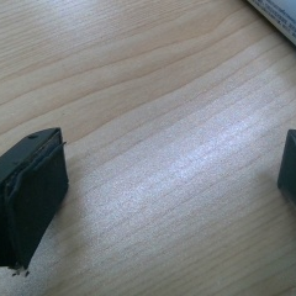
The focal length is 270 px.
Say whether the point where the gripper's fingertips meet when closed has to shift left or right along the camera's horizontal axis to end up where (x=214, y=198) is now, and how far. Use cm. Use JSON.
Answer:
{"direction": "right", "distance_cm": 1.7}

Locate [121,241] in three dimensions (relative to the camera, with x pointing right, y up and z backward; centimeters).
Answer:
(-0.9, -3.4, -9.7)

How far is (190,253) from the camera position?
0.313ft

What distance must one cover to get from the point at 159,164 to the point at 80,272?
0.049m

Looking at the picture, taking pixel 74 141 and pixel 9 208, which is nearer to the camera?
pixel 9 208

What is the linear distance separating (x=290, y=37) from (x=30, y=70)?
126 millimetres

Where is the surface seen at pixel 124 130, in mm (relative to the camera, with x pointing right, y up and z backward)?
(-10, 8, -115)

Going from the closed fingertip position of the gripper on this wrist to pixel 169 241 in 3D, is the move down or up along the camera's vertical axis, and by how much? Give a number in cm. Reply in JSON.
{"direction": "down", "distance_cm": 3.8}

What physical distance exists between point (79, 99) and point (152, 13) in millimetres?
64

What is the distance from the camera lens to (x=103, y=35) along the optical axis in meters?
0.136

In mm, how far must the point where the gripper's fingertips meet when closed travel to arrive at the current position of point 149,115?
16

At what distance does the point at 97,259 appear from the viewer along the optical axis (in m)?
0.094

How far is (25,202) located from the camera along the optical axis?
0.071m

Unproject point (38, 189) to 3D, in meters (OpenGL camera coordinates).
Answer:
(-0.031, -0.012, -0.078)

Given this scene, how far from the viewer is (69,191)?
4.12 inches

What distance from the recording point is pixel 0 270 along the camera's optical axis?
93mm

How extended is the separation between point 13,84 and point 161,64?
0.069 m

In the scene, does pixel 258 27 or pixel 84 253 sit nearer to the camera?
pixel 84 253

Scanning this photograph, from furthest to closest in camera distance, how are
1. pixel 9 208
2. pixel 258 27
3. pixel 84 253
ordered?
1. pixel 258 27
2. pixel 84 253
3. pixel 9 208

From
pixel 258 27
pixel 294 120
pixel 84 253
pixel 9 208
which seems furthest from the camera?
pixel 258 27

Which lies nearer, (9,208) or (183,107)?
(9,208)

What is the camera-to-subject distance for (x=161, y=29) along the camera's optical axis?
0.138 m

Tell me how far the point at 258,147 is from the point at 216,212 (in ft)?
0.111

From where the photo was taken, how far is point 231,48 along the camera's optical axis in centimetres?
13.3

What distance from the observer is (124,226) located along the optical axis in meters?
0.099

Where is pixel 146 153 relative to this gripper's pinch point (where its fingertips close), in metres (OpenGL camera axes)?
(-0.009, -0.007, -0.003)

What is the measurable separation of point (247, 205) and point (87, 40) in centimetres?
10.8
